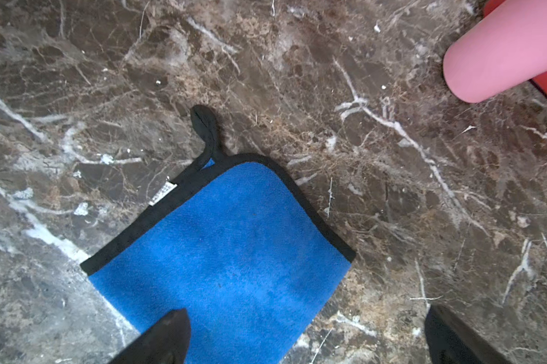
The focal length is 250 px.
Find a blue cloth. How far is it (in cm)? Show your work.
Position in the image: (223, 259)
Endpoints: (147, 207), (302, 333)
Apparent size = sqrt((302 - 147)^2 + (333 - 207)^2) = 200 px
Physical size ≈ 15.2 cm
Depth = focal length * physical size / apparent size = 250 * 15.2 / 200 = 19.0 cm
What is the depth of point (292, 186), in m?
0.212
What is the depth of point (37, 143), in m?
0.186
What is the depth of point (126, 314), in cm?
17.0
